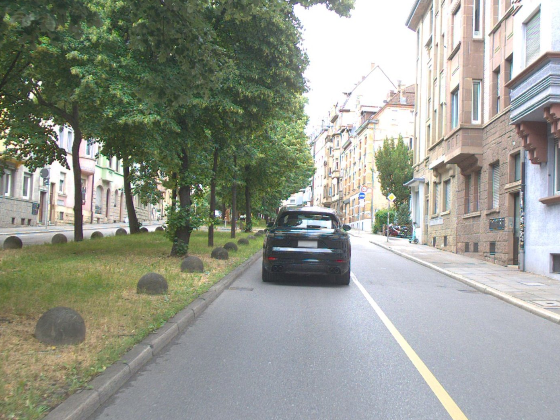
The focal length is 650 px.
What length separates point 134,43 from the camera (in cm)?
1000

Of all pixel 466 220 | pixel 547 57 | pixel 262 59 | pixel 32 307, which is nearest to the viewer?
pixel 32 307

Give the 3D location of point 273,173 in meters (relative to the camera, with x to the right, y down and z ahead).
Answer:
(-0.34, -1.99, 37.22)

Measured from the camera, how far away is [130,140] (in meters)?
18.9

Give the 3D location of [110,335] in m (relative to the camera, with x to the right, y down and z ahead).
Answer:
(-1.82, 1.29, 7.14)

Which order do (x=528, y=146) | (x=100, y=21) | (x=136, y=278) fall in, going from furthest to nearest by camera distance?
(x=528, y=146) > (x=136, y=278) > (x=100, y=21)

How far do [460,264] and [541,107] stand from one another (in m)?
7.10

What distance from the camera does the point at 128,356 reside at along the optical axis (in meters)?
6.41

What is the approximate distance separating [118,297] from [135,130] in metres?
6.53

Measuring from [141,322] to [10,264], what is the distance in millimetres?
6962

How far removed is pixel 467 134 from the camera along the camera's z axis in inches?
971

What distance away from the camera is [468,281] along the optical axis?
16.6 metres

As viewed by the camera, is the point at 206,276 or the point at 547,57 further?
the point at 547,57

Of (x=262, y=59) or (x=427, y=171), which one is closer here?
(x=262, y=59)

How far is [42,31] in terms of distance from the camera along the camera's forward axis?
6.61 meters

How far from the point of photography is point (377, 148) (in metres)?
72.5

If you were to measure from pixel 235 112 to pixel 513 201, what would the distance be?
1024cm

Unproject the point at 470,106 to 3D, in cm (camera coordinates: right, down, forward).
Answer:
(736, -384, 2472)

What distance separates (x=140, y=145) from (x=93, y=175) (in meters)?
37.5

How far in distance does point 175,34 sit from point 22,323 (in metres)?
4.14

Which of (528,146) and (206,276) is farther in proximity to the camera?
(528,146)

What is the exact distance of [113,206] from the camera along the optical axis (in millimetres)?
62329

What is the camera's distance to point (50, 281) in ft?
36.8
